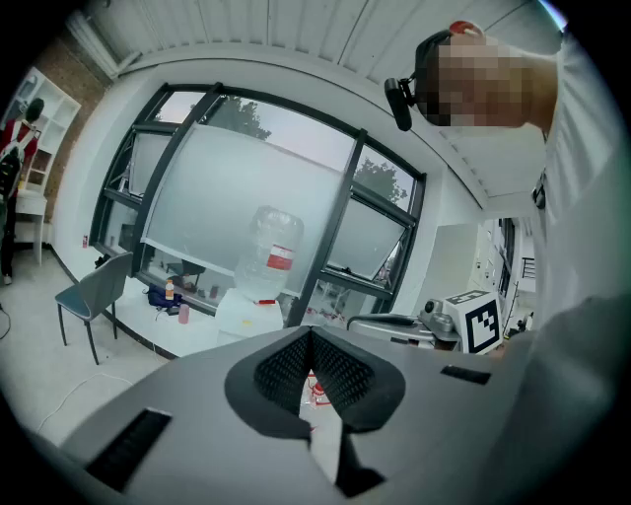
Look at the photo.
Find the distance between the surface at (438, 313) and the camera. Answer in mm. The surface at (438, 313) sits about 156 millimeters away.
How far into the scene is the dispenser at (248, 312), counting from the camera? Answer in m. Estimated at 0.592 meters.
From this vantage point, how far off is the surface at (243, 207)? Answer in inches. Depth: 45.9 inches.
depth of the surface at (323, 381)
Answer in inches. The depth is 3.4 inches.
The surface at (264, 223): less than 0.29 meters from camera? No
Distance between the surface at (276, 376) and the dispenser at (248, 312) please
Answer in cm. approx 61.7 centimeters
